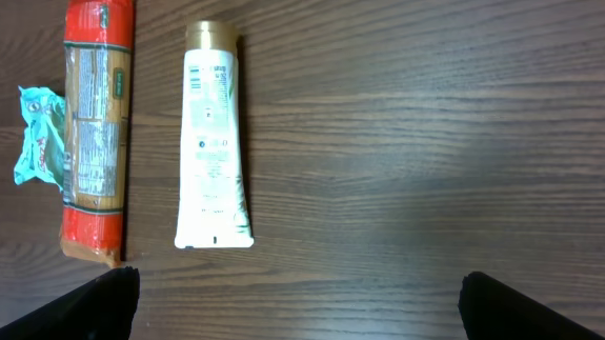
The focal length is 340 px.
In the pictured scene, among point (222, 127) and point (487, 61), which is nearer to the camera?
point (487, 61)

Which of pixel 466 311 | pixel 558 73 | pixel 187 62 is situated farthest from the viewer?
pixel 187 62

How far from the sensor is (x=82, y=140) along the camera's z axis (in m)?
0.373

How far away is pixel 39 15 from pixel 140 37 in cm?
18.0

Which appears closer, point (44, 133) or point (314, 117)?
point (314, 117)

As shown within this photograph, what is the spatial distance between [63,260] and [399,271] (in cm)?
42.7

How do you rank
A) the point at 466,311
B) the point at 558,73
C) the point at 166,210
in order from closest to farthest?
1. the point at 466,311
2. the point at 558,73
3. the point at 166,210

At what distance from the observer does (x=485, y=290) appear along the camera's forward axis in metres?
0.084

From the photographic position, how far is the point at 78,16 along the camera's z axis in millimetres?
360

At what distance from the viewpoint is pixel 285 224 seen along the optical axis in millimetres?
331

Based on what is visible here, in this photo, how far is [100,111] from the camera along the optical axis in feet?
1.201

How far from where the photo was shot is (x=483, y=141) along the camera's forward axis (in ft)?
0.879

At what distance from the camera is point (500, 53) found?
0.853 feet

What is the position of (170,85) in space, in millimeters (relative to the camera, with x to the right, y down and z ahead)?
(-144, -92, 370)

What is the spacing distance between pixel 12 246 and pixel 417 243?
1.807 feet

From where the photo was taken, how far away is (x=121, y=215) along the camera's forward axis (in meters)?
0.392

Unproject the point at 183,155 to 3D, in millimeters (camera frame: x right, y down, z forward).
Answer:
(-114, -14, 327)

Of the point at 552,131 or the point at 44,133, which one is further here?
the point at 44,133

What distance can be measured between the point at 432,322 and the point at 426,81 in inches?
7.93

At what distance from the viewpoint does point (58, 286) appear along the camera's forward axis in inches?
17.85

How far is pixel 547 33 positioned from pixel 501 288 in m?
0.251

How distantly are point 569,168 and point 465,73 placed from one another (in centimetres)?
10.3

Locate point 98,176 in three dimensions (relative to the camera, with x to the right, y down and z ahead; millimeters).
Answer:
(-225, 7, 372)
